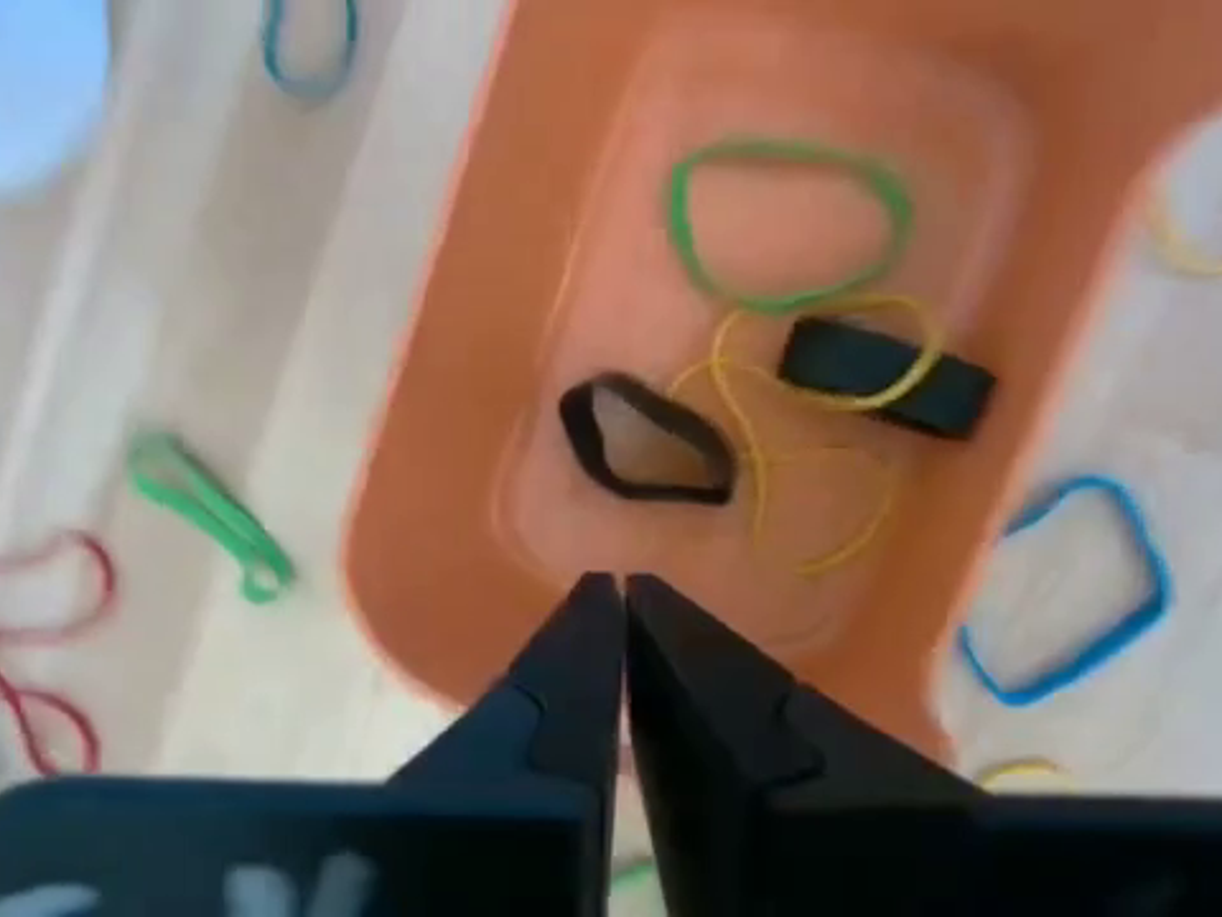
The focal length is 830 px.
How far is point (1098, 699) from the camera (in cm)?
23.3
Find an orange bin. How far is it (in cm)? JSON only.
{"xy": [1022, 100], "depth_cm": 21.6}
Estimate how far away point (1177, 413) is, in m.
0.22
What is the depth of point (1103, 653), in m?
0.23
